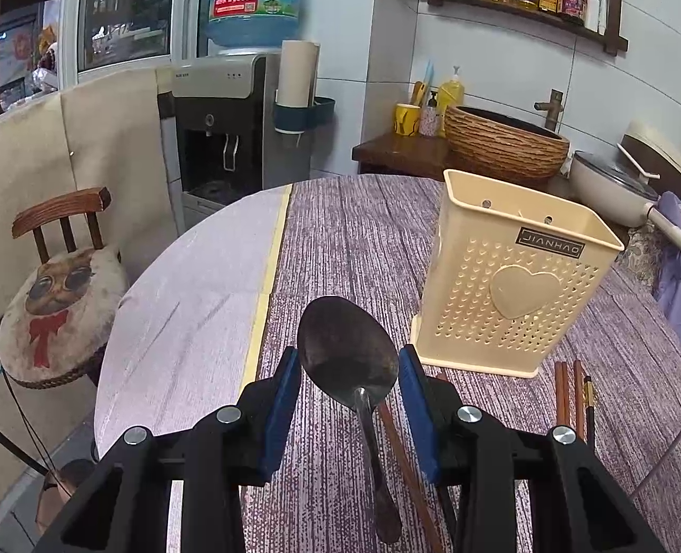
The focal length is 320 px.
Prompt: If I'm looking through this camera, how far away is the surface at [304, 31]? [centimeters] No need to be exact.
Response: 74 centimeters

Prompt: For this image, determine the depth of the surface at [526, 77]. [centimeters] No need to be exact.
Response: 83 centimeters

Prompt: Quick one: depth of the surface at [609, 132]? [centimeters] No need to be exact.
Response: 77 centimeters

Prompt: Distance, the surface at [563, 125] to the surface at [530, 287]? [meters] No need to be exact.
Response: 1.07 meters

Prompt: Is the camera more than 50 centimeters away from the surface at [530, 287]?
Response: no

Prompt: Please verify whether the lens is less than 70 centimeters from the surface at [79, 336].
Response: yes

